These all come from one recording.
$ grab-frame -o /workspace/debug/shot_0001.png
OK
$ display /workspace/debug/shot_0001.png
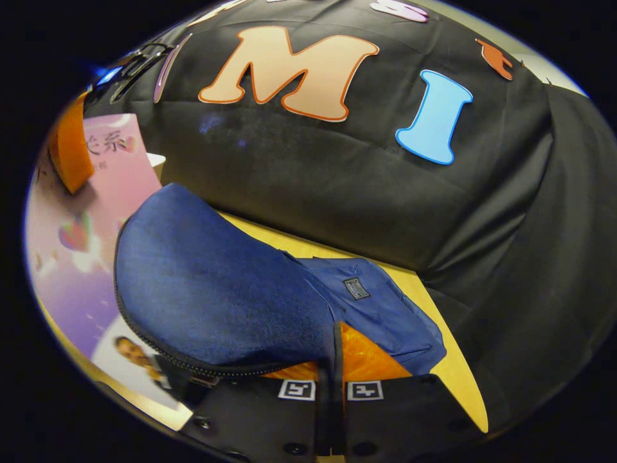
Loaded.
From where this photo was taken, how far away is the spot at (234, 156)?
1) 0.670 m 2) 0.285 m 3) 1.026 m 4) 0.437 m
4
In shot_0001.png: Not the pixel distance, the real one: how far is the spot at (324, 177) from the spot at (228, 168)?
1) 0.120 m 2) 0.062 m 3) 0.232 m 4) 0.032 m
3
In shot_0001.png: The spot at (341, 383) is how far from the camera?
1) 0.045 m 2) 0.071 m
2
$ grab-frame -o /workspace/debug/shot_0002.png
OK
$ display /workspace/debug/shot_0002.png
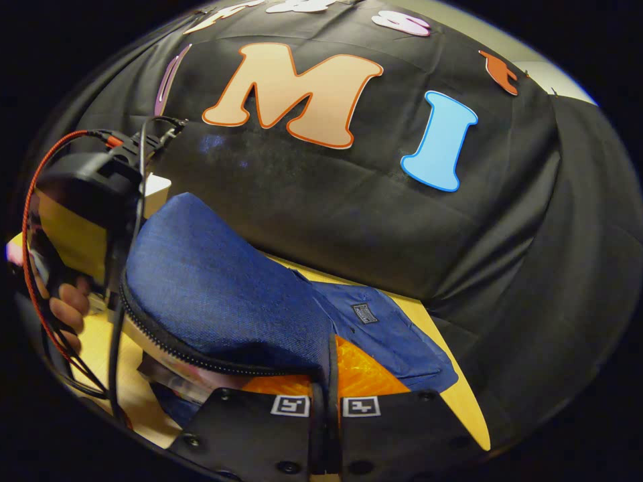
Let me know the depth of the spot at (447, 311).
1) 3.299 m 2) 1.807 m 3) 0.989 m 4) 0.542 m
4
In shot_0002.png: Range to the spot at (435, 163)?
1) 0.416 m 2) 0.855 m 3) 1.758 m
1
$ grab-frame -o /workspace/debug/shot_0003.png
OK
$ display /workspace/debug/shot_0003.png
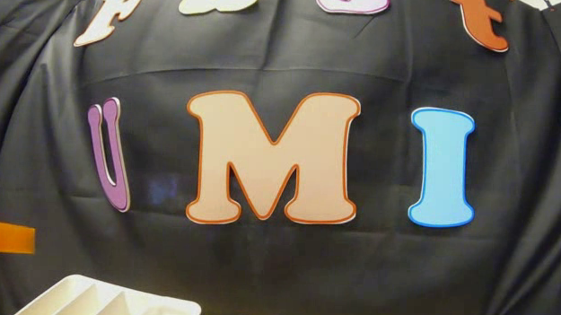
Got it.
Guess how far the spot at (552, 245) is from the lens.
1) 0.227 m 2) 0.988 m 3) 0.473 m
3
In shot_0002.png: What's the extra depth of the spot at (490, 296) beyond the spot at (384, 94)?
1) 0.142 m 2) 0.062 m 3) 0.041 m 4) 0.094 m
1
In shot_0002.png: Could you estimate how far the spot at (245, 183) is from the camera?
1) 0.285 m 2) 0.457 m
2
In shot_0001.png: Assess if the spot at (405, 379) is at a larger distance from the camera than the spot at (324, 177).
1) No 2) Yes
1
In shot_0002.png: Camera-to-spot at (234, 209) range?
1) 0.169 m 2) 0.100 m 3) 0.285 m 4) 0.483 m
4
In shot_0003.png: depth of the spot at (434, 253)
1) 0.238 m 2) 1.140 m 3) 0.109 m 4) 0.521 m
4
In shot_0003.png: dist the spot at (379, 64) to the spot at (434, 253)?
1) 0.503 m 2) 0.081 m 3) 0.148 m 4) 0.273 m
1
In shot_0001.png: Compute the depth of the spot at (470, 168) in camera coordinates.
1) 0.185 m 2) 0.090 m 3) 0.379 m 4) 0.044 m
3
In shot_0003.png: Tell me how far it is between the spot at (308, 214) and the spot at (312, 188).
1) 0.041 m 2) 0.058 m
2
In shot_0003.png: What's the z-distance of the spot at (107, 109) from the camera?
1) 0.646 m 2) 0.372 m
1
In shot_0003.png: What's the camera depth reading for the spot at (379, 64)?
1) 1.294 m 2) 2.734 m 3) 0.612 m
3
